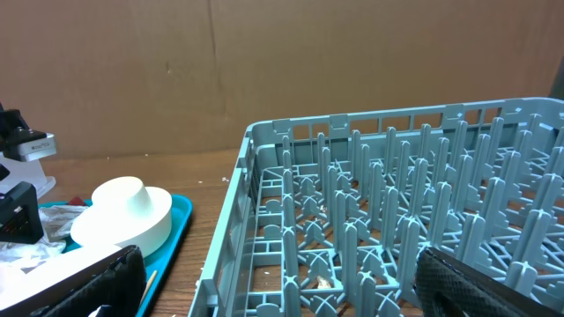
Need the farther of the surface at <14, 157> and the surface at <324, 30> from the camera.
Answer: the surface at <324, 30>
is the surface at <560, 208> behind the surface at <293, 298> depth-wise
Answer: yes
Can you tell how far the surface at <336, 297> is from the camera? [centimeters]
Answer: 27.4 centimetres
